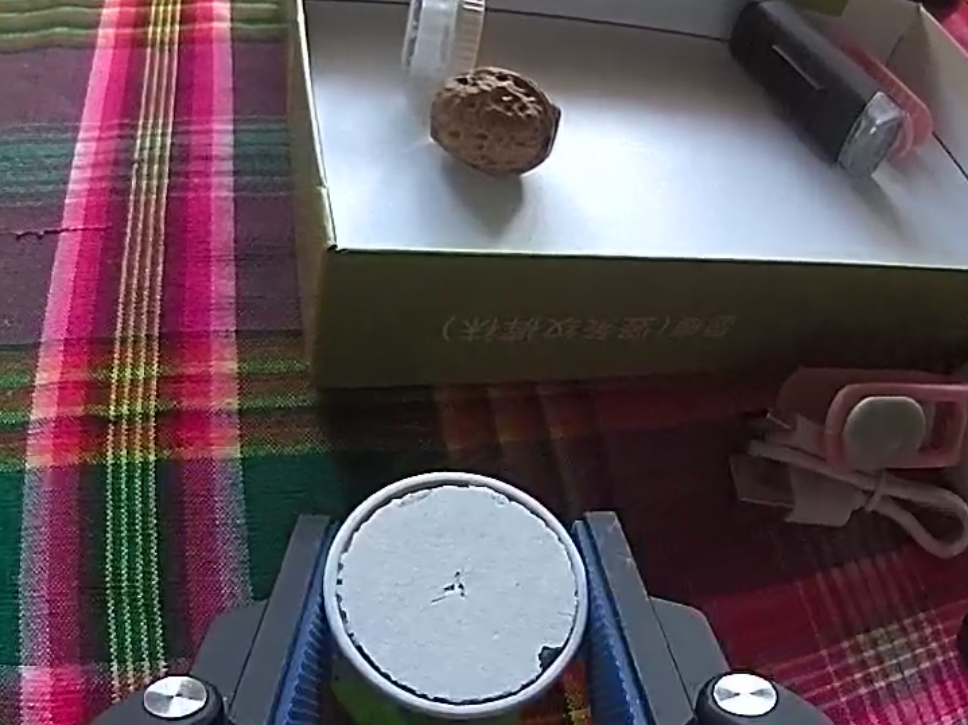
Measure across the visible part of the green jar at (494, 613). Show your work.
True size ≈ 3.2 cm
Opposite edges: (326, 613), (586, 613)
Size in the image = 586 − 326 = 260 px
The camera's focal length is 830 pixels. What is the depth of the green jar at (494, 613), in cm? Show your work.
Distance = focal length × true size / size in the image = 830 × 3.2 / 260 = 10.2 cm
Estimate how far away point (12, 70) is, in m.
0.196
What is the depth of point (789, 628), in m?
0.139
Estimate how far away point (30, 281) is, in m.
0.155
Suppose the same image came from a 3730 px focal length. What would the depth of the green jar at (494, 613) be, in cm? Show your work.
Distance = focal length × true size / size in the image = 3730 × 3.2 / 260 = 45.9 cm
